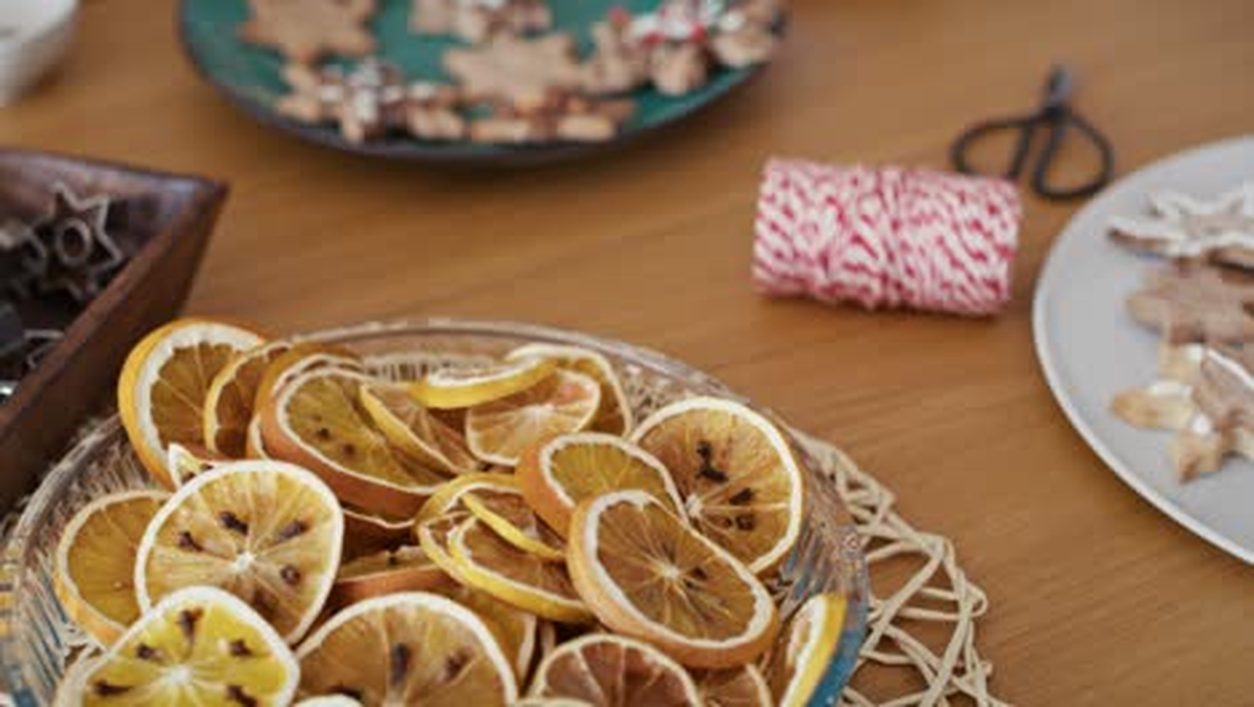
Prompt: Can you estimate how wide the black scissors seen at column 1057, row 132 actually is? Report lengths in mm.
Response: 55

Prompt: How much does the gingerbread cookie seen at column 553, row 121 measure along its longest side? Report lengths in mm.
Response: 67

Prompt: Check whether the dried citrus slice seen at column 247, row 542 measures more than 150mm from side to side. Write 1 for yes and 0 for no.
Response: 0

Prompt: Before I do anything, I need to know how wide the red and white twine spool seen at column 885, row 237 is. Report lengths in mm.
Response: 54

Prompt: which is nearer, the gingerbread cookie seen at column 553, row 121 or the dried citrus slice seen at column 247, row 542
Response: dried citrus slice

